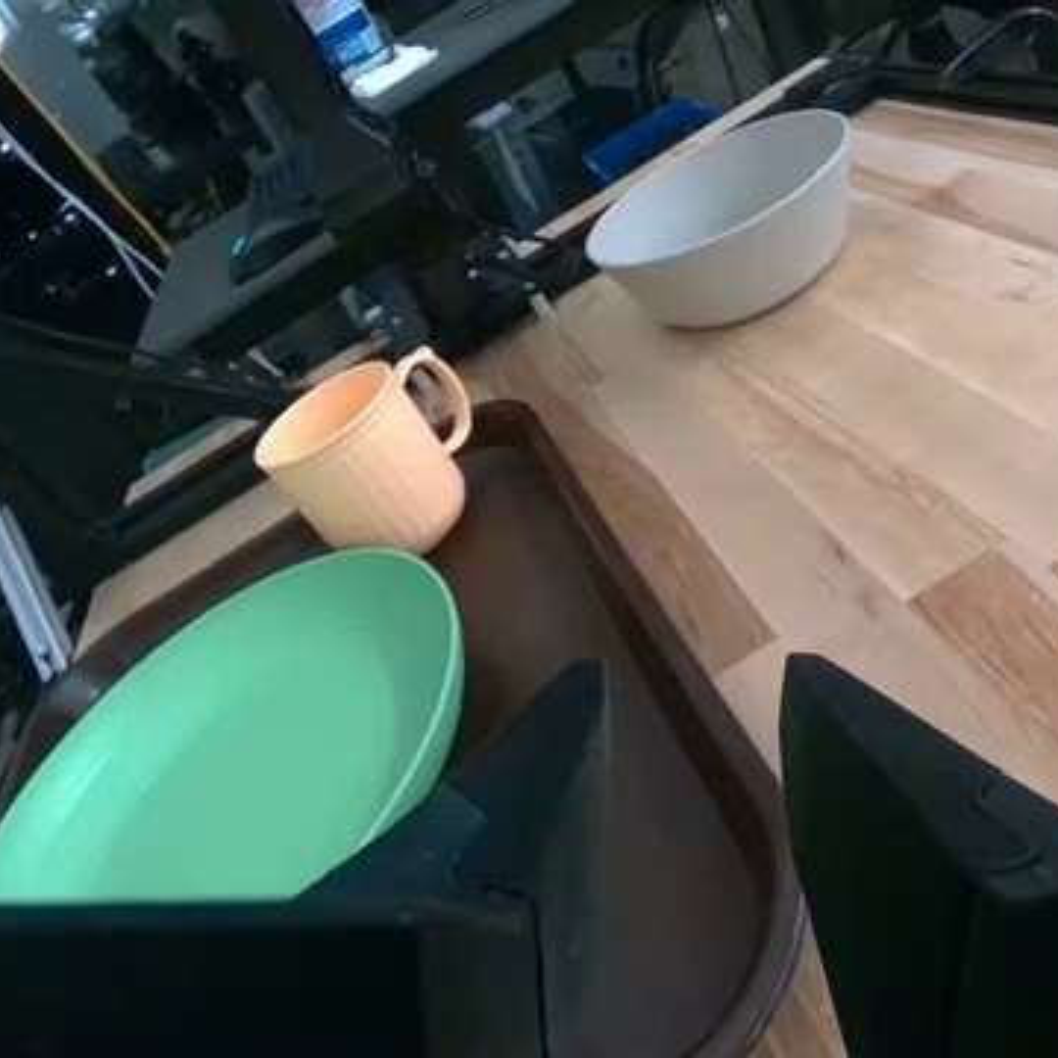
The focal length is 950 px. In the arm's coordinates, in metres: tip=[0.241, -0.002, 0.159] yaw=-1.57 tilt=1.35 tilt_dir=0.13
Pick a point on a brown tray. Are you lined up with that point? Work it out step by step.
Brown tray: at (695, 927)
Where the gripper would land if lowered vertically: below the image
Error right in the image ~ -0.074 m
Error up in the image ~ 0.087 m
Image right, in the arm's axes = (cos(yaw), sin(yaw)) = (cos(-1.57), sin(-1.57)) = (0.001, -1.000)
Image up, in the arm's axes = (-sin(yaw), cos(yaw)) = (1.000, 0.001)
Move = error right * image right + error up * image up = -0.074 * (0.001, -1.000) + 0.087 * (1.000, 0.001) = (0.087, 0.074) m
New position = tip + move = (0.241, -0.002) + (0.087, 0.074) = (0.328, 0.072) m
Distance to move = sqrt(0.087**2 + 0.074**2) = 0.114 m
Lined up (within 0.02 m)? 0.114 >= 0.02, so no
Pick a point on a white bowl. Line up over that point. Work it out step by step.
White bowl: at (721, 260)
Where the gripper would land if lowered vertically: below the image
Error right in the image ~ 0.000 m
Error up in the image ~ 0.434 m
Image right, in the arm's axes = (cos(yaw), sin(yaw)) = (cos(-1.57), sin(-1.57)) = (0.001, -1.000)
Image up, in the arm's axes = (-sin(yaw), cos(yaw)) = (1.000, 0.001)
Move = error right * image right + error up * image up = 0.000 * (0.001, -1.000) + 0.434 * (1.000, 0.001) = (0.434, 0.000) m
New position = tip + move = (0.241, -0.002) + (0.434, 0.000) = (0.675, -0.002) m
Distance to move = sqrt(0.434**2 + 0.000**2) = 0.434 m
Lined up already (within 0.02 m)? 0.434 >= 0.02, so no
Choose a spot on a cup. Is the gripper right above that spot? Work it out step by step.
Cup: at (351, 451)
Where the gripper would land if lowered vertically: below the image
Error right in the image ~ -0.199 m
Error up in the image ~ 0.336 m
Image right, in the arm's axes = (cos(yaw), sin(yaw)) = (cos(-1.57), sin(-1.57)) = (0.001, -1.000)
Image up, in the arm's axes = (-sin(yaw), cos(yaw)) = (1.000, 0.001)
Move = error right * image right + error up * image up = -0.199 * (0.001, -1.000) + 0.336 * (1.000, 0.001) = (0.336, 0.199) m
New position = tip + move = (0.241, -0.002) + (0.336, 0.199) = (0.577, 0.197) m
Distance to move = sqrt(0.336**2 + 0.199**2) = 0.391 m
Lined up (within 0.02 m)? 0.391 >= 0.02, so no
